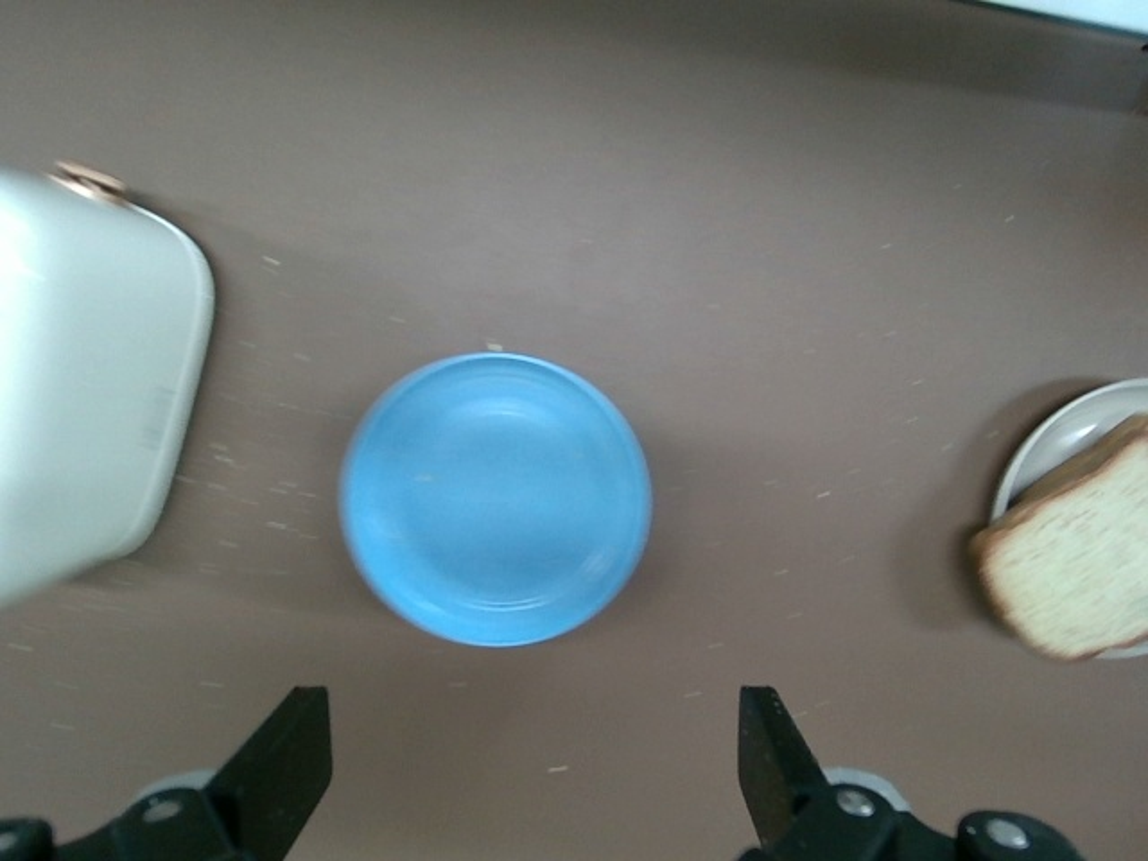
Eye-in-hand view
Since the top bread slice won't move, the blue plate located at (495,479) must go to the right in the image to meet it.
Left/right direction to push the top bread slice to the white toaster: left.
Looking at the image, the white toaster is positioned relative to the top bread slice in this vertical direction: up.
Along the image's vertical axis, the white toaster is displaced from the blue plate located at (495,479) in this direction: up.
